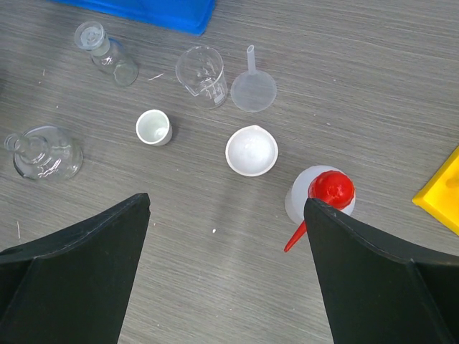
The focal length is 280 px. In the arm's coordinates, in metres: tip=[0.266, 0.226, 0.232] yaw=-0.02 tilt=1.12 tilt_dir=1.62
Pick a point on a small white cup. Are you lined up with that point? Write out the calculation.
Small white cup: at (153, 128)
Going straight down, the gripper lands at: (251, 226)
Offset right in the picture ~ -0.129 m
Offset up in the picture ~ 0.126 m
Picture right, in the arm's axes = (cos(yaw), sin(yaw)) = (cos(-0.02), sin(-0.02)) = (1.000, -0.020)
Picture up, in the arm's axes = (-sin(yaw), cos(yaw)) = (0.020, 1.000)
Move = offset right * picture right + offset up * picture up = -0.129 * (1.000, -0.020) + 0.126 * (0.020, 1.000) = (-0.126, 0.129) m
Target = tip + move = (0.266, 0.226) + (-0.126, 0.129) = (0.140, 0.355) m
Distance to move = sqrt((-0.126)**2 + 0.129**2) = 0.180 m
Lined up (within 0.02 m)? 0.180 >= 0.02, so no
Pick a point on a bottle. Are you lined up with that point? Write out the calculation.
Bottle: at (109, 55)
Going straight down, the gripper lands at: (251, 226)
Offset right in the picture ~ -0.176 m
Offset up in the picture ~ 0.211 m
Picture right, in the arm's axes = (cos(yaw), sin(yaw)) = (cos(-0.02), sin(-0.02)) = (1.000, -0.020)
Picture up, in the arm's axes = (-sin(yaw), cos(yaw)) = (0.020, 1.000)
Move = offset right * picture right + offset up * picture up = -0.176 * (1.000, -0.020) + 0.211 * (0.020, 1.000) = (-0.172, 0.215) m
Target = tip + move = (0.266, 0.226) + (-0.172, 0.215) = (0.094, 0.441) m
Distance to move = sqrt((-0.172)**2 + 0.215**2) = 0.275 m
Lined up (within 0.02 m)? 0.275 >= 0.02, so no
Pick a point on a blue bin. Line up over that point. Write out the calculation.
Blue bin: at (187, 16)
Going straight down, the gripper lands at: (251, 226)
Offset right in the picture ~ -0.094 m
Offset up in the picture ~ 0.314 m
Picture right, in the arm's axes = (cos(yaw), sin(yaw)) = (cos(-0.02), sin(-0.02)) = (1.000, -0.020)
Picture up, in the arm's axes = (-sin(yaw), cos(yaw)) = (0.020, 1.000)
Move = offset right * picture right + offset up * picture up = -0.094 * (1.000, -0.020) + 0.314 * (0.020, 1.000) = (-0.088, 0.316) m
Target = tip + move = (0.266, 0.226) + (-0.088, 0.316) = (0.178, 0.542) m
Distance to move = sqrt((-0.088)**2 + 0.316**2) = 0.328 m
Lined up before moving (within 0.02 m)? 0.328 >= 0.02, so no
